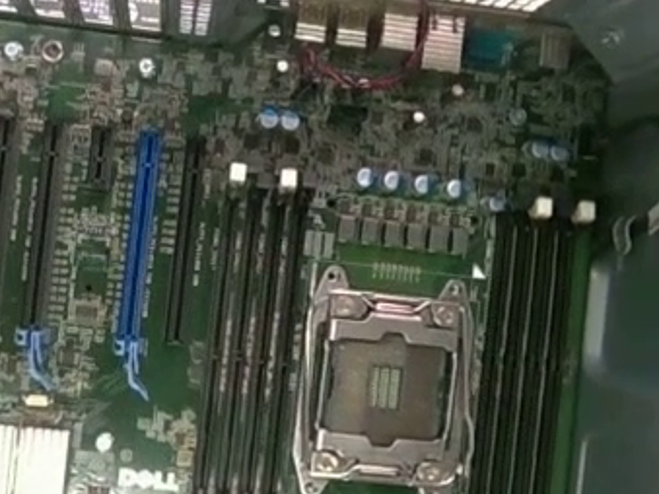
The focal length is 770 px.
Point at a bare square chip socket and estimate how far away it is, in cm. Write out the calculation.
Position in the image: (383, 415)
Edge pixels: (378, 483), (393, 295)
Span in pixels = sqrt((393 - 378)**2 + (483 - 295)**2) = 189 px
Physical span ~ 8.4 cm
Depth = focal length * physical span / span in pixels = 770 * 8.4 / 189 = 34.2 cm
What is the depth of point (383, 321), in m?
0.34
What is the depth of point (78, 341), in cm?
33.3
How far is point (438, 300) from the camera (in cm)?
34.2
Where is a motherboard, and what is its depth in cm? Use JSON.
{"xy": [201, 279], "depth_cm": 33.7}
